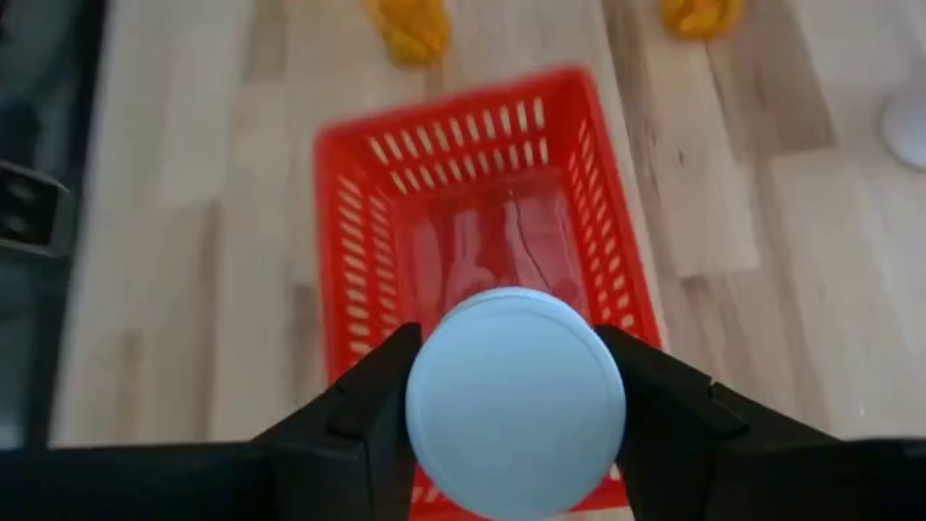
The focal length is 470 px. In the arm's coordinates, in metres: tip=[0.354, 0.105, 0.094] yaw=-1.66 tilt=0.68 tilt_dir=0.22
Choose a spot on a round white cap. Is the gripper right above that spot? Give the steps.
Round white cap: at (515, 398)
Going straight down, the gripper lands at: (517, 340)
Error right in the picture: about 0.004 m
Error up in the picture: about -0.013 m
Picture right, in the arm's axes = (cos(yaw), sin(yaw)) = (cos(-1.66), sin(-1.66)) = (-0.089, -0.996)
Picture up, in the arm's axes = (-sin(yaw), cos(yaw)) = (0.996, -0.089)
Move = error right * picture right + error up * picture up = 0.004 * (-0.089, -0.996) + (-0.013) * (0.996, -0.089) = (-0.013, -0.003) m
New position = tip + move = (0.354, 0.105) + (-0.013, -0.003) = (0.341, 0.102) m
Distance to move = sqrt((-0.013)^2 + (-0.003)^2) = 0.013 m
Lined up (within 0.02 m)? 0.013 < 0.02, so yes
